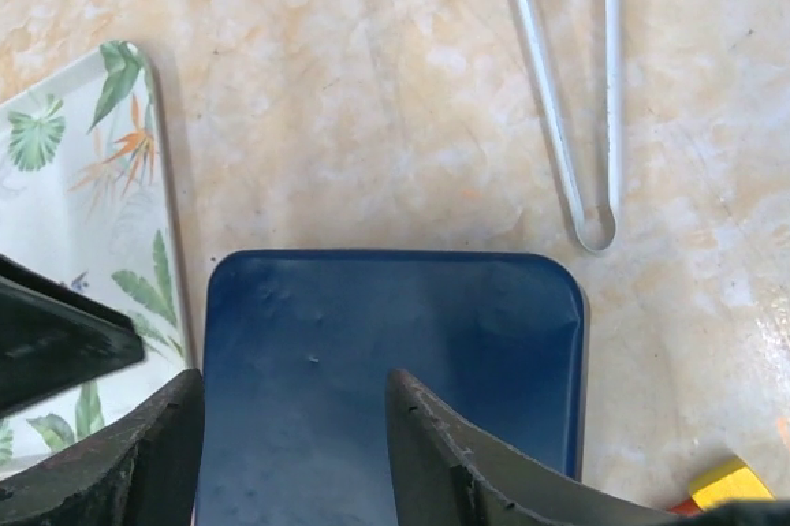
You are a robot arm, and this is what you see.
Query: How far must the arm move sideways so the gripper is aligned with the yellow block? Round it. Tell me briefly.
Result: Should be 0.18 metres right.
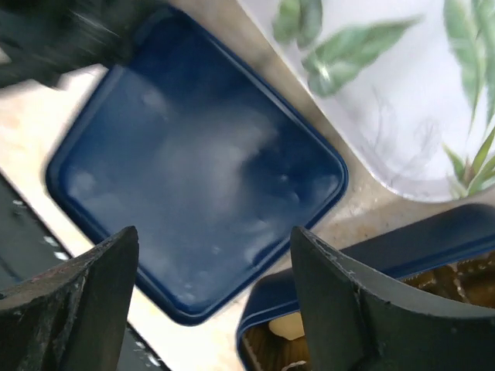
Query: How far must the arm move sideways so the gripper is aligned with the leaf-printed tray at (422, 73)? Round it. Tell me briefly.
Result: Should be 0.12 metres right.
